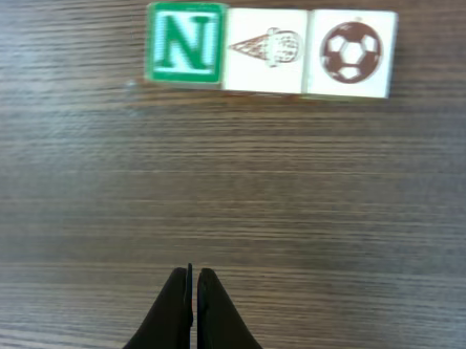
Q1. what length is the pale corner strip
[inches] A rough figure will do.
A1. 4

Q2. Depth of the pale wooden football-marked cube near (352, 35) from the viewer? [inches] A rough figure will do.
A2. 5

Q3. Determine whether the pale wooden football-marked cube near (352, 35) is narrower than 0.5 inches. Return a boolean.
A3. False

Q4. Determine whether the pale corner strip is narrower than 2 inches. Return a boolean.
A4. True

